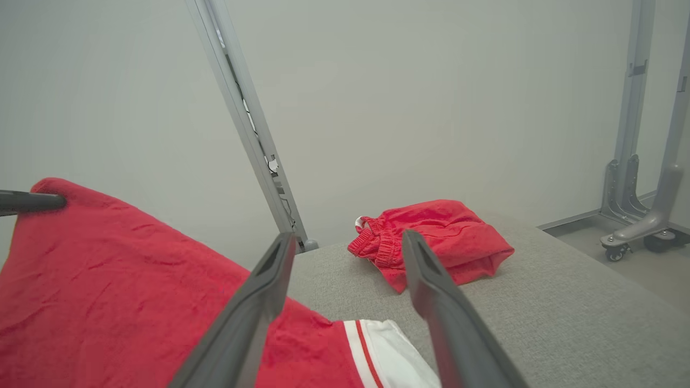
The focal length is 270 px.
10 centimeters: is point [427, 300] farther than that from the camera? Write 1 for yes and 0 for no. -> 0
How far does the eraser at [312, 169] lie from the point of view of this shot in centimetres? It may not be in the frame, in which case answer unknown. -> unknown
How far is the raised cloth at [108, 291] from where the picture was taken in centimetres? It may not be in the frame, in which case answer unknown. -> 18.6
